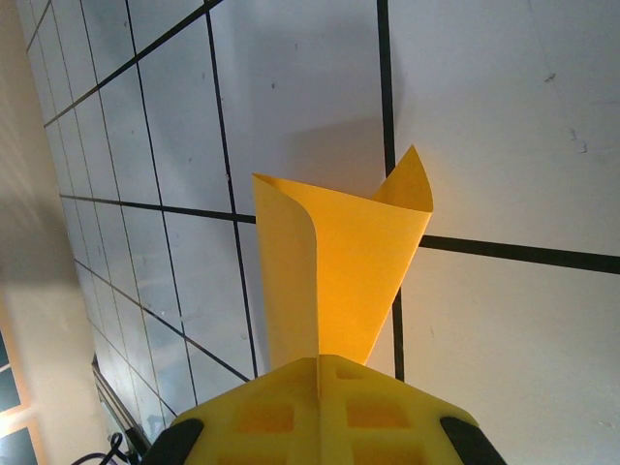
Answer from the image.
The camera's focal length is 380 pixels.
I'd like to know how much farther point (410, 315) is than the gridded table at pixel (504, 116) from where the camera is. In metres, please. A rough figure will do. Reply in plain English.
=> 0.03 m farther.
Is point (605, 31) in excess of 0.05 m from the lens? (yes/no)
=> Yes
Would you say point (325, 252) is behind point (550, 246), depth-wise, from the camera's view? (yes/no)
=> Yes
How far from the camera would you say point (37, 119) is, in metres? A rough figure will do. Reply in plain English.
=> I'd estimate 0.60 m.
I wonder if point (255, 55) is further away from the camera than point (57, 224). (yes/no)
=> No
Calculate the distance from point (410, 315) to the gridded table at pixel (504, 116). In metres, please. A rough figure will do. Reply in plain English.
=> About 0.07 m.
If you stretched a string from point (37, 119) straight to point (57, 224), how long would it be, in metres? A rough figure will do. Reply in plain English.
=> Around 0.17 m, point to point.
